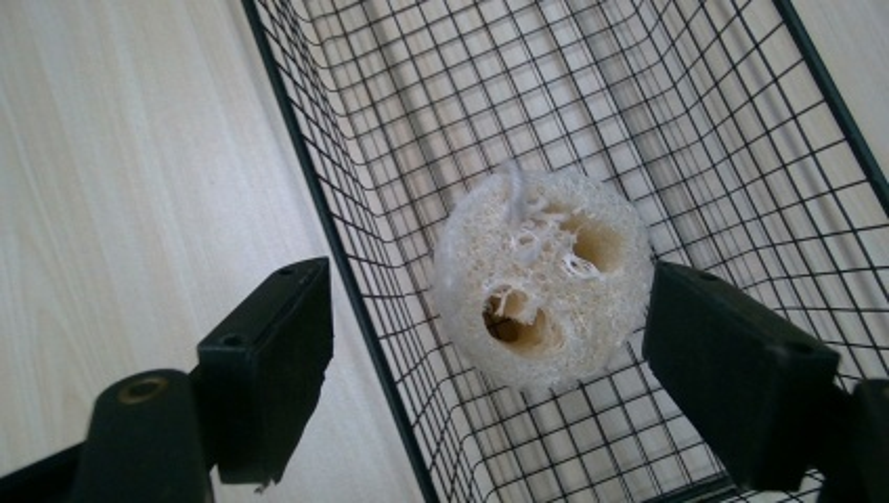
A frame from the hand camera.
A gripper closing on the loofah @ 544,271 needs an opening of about 5.9 cm.
